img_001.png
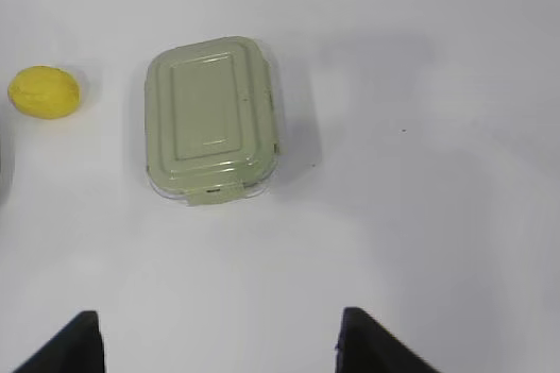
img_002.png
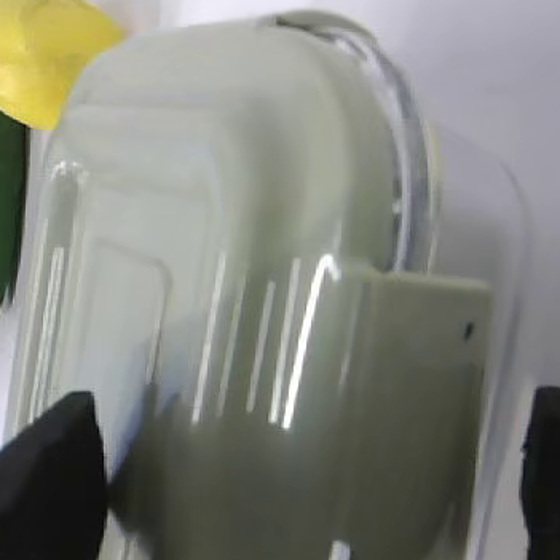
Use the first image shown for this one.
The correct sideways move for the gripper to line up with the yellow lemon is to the left.
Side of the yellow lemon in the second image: left.
